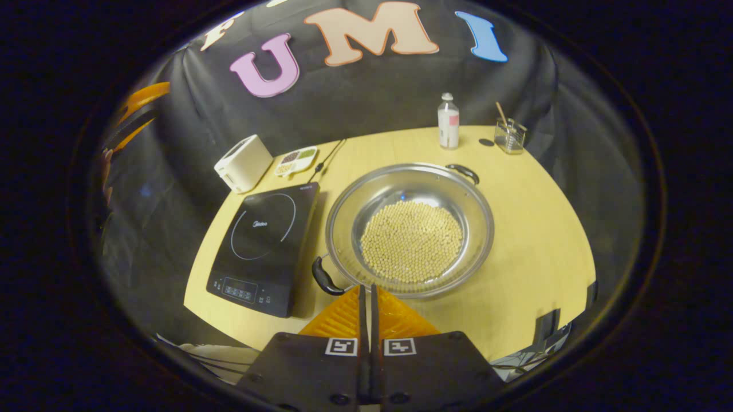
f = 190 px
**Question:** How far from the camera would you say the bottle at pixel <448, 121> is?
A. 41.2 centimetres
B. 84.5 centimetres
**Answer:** A

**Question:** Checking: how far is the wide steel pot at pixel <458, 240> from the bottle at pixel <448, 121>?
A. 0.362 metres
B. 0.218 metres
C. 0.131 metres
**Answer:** A

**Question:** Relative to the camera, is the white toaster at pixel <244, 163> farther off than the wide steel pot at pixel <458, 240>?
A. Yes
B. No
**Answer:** A

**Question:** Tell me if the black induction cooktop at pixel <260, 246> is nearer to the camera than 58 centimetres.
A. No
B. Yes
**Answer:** B

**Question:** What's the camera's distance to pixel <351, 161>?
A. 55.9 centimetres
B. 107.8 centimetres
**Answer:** A

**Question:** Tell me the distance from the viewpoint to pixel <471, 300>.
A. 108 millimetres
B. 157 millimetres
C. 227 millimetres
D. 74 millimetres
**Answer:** C

